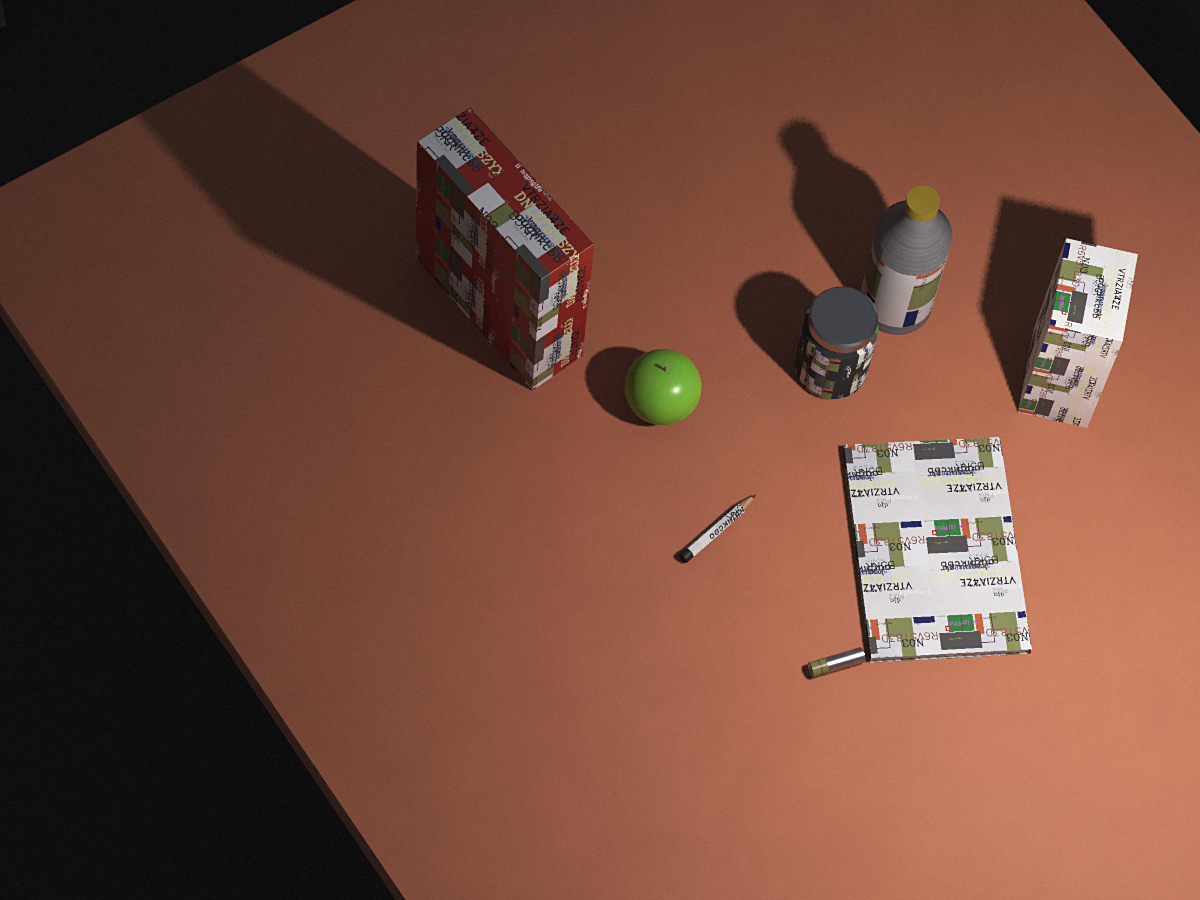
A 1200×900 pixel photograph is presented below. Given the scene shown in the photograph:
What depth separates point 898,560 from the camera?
303.0cm

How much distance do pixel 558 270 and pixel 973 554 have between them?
18.29 inches

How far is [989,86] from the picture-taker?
3276 millimetres

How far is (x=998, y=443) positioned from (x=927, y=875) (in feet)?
1.390

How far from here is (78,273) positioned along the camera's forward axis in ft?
10.263

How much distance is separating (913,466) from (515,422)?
367 mm

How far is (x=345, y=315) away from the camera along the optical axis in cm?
312.4

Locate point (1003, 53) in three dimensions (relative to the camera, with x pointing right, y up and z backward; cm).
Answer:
(39.6, 38.9, -329.4)

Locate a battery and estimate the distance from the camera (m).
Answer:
(836,662), 2.979 m

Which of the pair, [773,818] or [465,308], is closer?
[773,818]

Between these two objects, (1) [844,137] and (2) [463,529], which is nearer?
(2) [463,529]

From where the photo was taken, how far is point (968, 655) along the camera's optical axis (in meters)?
3.003

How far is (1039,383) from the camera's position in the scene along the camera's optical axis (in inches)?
120.44

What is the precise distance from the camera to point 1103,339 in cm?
296.5

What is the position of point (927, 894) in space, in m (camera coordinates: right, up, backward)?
(0.283, -0.384, -2.902)

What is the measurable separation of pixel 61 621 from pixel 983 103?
3.951 feet

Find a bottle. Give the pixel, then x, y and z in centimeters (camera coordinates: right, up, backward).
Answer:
(907, 261), at (27.7, 17.0, -302.7)

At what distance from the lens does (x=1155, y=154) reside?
3251 millimetres
